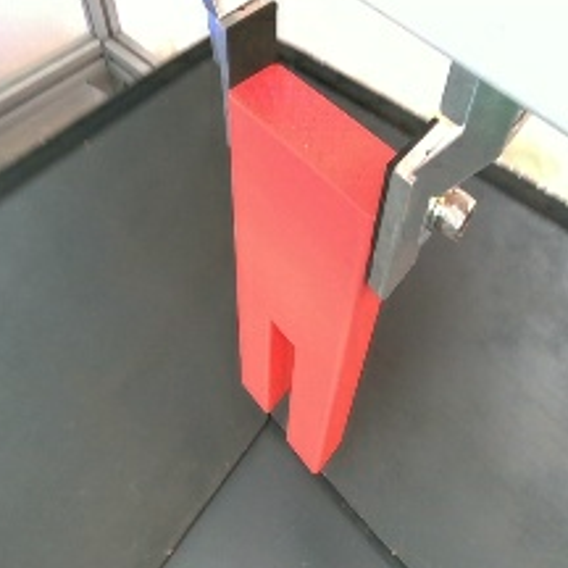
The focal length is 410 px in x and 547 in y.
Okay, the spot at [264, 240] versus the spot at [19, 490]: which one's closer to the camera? the spot at [264, 240]
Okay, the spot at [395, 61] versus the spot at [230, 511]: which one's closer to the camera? the spot at [230, 511]
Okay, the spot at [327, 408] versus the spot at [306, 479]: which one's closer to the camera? the spot at [327, 408]
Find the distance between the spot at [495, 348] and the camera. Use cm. 26.4 cm
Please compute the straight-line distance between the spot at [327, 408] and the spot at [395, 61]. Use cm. 27.8 cm
